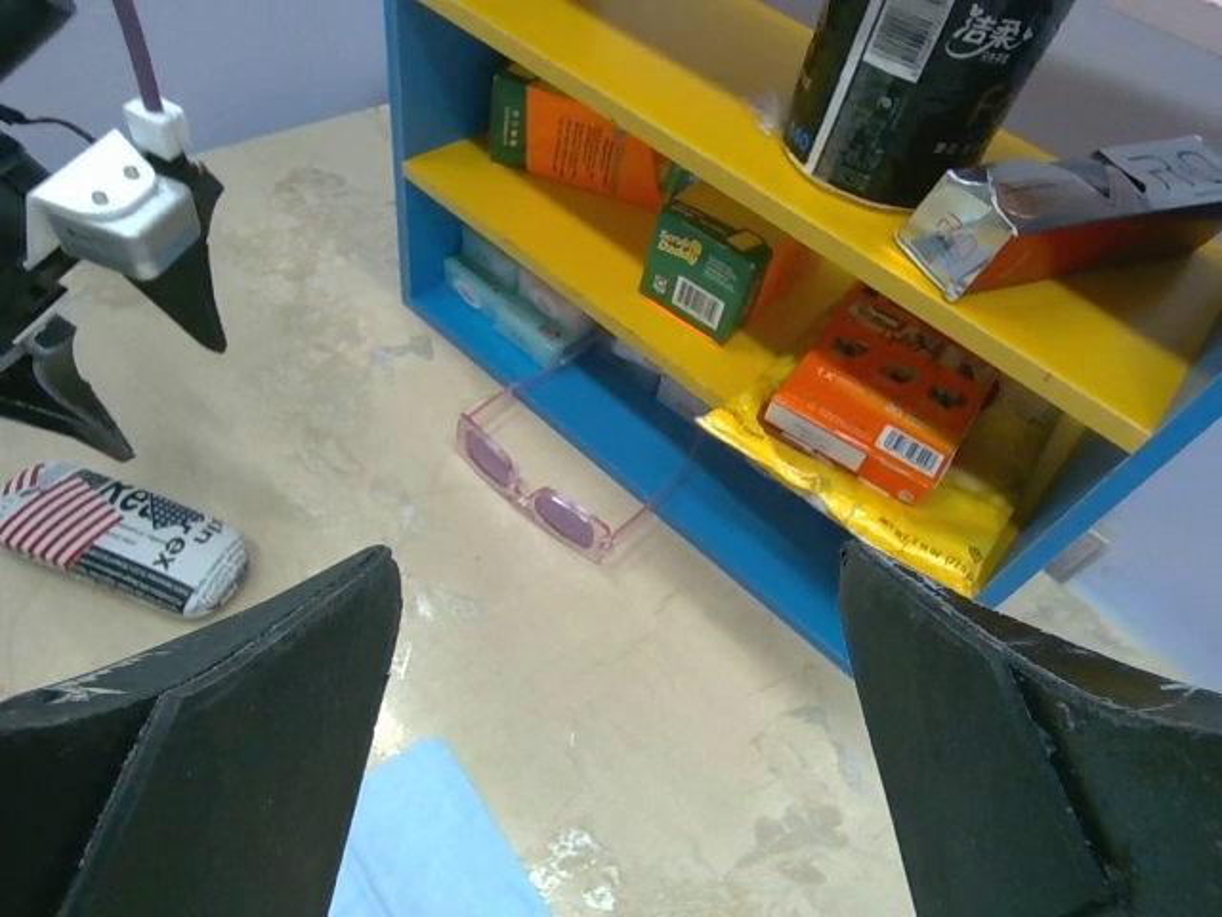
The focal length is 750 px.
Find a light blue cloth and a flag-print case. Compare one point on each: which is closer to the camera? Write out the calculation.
Light blue cloth: pixel (426, 854), depth ≈ 40.6 cm
Flag-print case: pixel (73, 520), depth ≈ 44.8 cm
Comparison: 40.6 < 44.8
Answer: light blue cloth
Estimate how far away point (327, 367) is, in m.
0.606
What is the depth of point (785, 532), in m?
0.569
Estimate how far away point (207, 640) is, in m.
0.094
